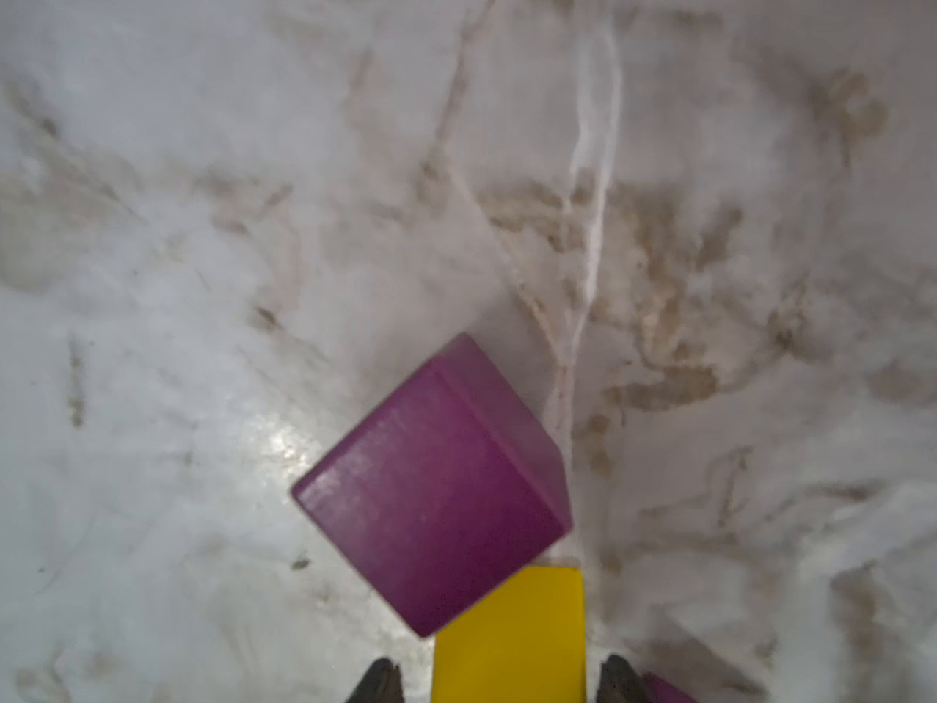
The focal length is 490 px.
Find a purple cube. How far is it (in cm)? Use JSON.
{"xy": [431, 478], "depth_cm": 6.7}
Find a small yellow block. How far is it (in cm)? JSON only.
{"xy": [509, 646], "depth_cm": 9.4}
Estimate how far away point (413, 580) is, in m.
0.07
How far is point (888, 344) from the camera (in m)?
0.09
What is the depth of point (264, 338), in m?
0.09
